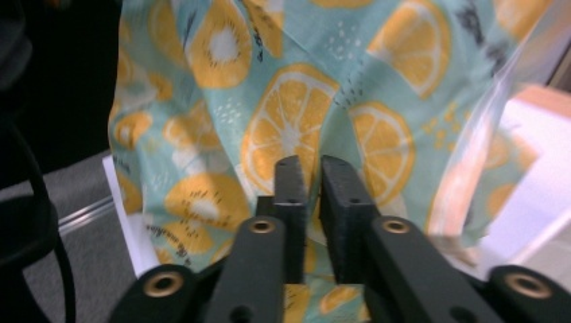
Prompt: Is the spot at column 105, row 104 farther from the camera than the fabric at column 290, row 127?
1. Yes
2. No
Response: 1

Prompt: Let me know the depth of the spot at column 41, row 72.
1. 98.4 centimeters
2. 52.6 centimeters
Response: 1

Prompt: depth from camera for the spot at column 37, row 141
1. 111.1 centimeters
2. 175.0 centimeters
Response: 1

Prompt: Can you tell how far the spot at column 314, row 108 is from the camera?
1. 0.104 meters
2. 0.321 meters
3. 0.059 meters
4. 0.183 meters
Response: 1

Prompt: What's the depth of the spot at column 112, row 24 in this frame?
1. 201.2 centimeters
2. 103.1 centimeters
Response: 2

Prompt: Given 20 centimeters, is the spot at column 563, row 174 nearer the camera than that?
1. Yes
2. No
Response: 2

